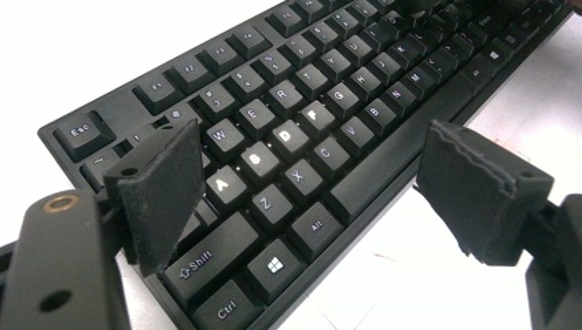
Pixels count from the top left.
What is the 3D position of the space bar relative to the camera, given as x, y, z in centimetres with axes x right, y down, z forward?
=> (3.2, 1.0, 13.8)
